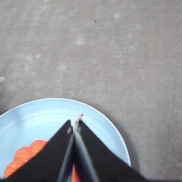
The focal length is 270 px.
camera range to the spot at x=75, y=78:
411 millimeters
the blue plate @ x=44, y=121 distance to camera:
364 millimeters
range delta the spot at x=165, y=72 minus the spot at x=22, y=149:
104 millimeters
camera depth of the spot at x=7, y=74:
439 millimeters
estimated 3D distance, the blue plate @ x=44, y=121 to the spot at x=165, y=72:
181 millimeters
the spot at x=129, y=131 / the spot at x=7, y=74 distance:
220 millimeters
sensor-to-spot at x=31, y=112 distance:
364 millimeters
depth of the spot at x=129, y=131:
344 millimeters
